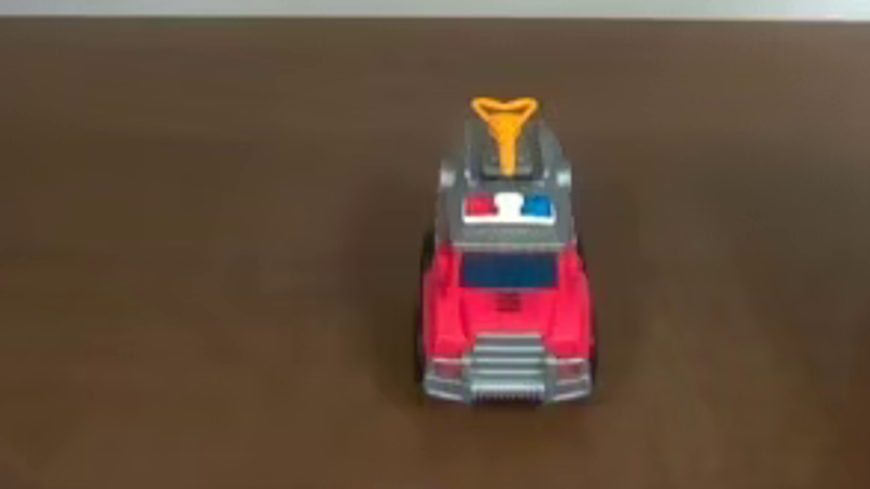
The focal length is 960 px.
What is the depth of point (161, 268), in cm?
41.1
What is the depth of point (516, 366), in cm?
32.6
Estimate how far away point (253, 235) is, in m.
0.430
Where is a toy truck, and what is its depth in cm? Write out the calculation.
Location: (507, 321)
Edges: (507, 102), (507, 398)
Span in pixels = 398 - 102 = 296 px
Physical span ≈ 10.7 cm
Depth = focal length * physical span / span in pixels = 960 * 10.7 / 296 = 34.7 cm
